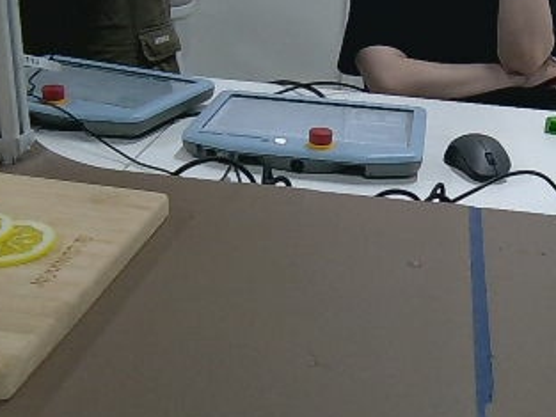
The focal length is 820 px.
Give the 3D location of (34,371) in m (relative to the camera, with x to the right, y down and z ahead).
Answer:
(-0.126, 0.085, 0.440)

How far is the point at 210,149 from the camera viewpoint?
1.02 m

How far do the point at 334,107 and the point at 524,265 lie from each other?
2.052ft

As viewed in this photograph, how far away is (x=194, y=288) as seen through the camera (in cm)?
52.6

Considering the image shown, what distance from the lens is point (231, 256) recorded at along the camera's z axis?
0.57m

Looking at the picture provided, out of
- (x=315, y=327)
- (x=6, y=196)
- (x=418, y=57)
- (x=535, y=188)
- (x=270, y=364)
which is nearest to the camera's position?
(x=270, y=364)

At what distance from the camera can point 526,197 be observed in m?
0.94

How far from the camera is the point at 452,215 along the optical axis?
64.6 cm

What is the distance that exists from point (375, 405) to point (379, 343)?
0.06 m

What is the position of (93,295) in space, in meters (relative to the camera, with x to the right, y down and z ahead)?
(-0.108, 0.052, 0.500)

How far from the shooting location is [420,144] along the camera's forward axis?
1021 mm

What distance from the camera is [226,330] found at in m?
0.48

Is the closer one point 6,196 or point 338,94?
point 6,196

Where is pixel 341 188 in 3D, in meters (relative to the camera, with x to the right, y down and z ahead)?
(0.074, -0.023, 0.952)

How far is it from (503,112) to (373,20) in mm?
476

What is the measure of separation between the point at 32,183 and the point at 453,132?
2.288 feet

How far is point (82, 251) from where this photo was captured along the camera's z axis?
530 mm

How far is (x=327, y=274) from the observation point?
0.55 meters

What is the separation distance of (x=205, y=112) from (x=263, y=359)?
2.255 ft

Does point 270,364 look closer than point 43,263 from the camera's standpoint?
Yes

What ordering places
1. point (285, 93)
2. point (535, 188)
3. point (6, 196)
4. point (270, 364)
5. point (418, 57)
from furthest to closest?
point (418, 57) → point (285, 93) → point (535, 188) → point (6, 196) → point (270, 364)

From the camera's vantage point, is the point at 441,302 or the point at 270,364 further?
the point at 441,302

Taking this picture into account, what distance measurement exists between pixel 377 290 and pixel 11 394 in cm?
22.8
